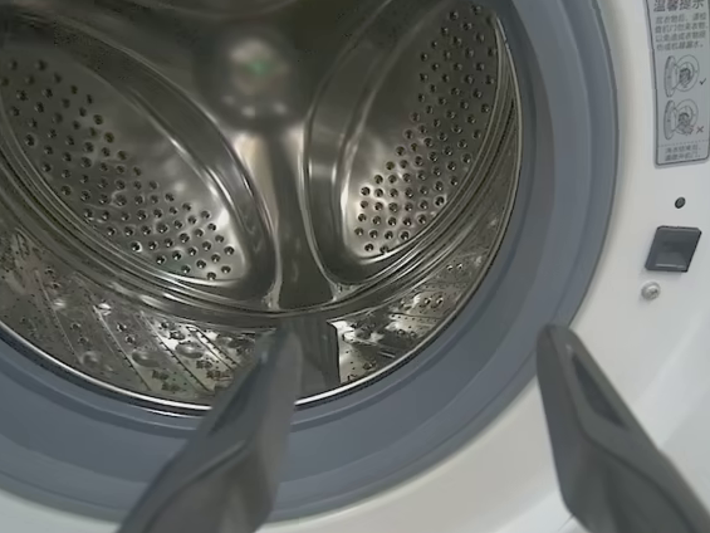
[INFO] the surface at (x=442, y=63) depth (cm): 53.2
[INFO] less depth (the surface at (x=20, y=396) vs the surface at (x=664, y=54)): surface at (x=664, y=54)
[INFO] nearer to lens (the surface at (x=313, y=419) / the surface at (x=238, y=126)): surface at (x=313, y=419)
